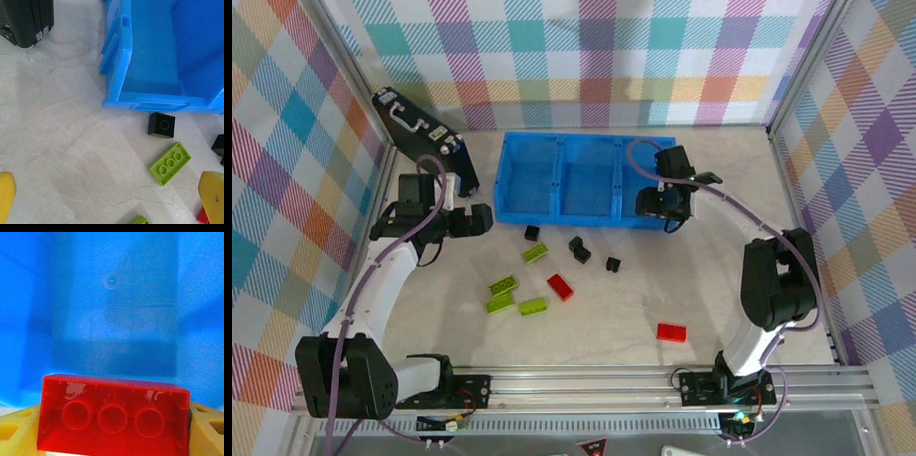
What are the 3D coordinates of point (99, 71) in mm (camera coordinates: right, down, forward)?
(-19, -62, 278)

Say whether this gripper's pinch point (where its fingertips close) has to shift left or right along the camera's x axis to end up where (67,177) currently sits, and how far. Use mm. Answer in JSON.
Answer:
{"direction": "left", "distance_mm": 56}

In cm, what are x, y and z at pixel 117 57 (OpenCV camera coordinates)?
(0.6, -5.4, 18.3)

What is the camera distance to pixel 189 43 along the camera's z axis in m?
0.296

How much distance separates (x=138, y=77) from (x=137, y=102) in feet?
0.276

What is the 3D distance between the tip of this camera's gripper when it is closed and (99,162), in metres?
0.164

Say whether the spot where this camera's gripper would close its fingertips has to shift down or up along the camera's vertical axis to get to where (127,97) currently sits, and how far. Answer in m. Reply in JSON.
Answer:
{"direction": "up", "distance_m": 0.053}

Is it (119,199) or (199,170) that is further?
(199,170)

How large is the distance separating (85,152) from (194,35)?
24.0 cm

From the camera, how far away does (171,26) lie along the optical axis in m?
0.338

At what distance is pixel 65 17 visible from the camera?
0.942 feet

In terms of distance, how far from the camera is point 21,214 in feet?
0.699

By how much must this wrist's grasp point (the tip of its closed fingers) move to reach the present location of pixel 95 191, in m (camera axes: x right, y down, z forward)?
(-0.019, 0.071, 0.150)

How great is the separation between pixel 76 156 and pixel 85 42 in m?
0.174

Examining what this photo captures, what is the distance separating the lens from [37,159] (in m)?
0.231

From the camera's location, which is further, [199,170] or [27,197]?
[199,170]

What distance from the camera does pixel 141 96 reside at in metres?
0.231

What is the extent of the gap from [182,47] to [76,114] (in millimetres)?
210

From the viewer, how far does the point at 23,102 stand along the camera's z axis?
0.793ft

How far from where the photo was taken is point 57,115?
25.1 centimetres

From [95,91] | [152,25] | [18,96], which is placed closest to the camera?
[18,96]

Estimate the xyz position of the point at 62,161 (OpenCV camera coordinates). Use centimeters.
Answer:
(-6.5, 6.5, 24.0)

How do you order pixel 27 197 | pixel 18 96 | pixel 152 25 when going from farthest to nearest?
pixel 152 25, pixel 18 96, pixel 27 197

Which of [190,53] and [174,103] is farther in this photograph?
[190,53]

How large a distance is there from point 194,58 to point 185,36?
0.161 feet

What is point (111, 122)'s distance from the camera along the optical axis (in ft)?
0.886

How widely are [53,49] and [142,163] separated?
0.215m
